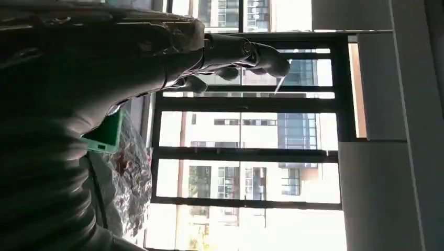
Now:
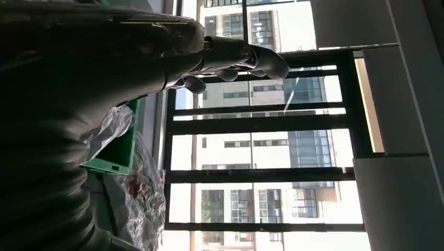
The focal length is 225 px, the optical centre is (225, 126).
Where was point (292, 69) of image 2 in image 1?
[286, 51]
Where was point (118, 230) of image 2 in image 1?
[105, 205]
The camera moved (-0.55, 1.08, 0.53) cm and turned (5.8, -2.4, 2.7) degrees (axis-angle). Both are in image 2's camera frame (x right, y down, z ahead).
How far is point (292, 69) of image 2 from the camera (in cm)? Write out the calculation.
Same point in image 1: (286, 51)
Lens distortion: small
Corrected for the turn = (286, 51) rotated by (-5.8, 2.4, -2.7) degrees = (291, 72)
Parallax in y = 72 - 69 = 3 px, too small to triangulate
Depth by eye ~ 159.5 cm
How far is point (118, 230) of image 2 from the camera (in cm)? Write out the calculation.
Same point in image 1: (105, 205)
Lens distortion: small
Corrected for the turn = (105, 205) rotated by (-5.8, 2.4, -2.7) degrees = (116, 235)
Parallax in y = 235 - 230 = 5 px, too small to triangulate
Depth by eye ~ 33.4 cm
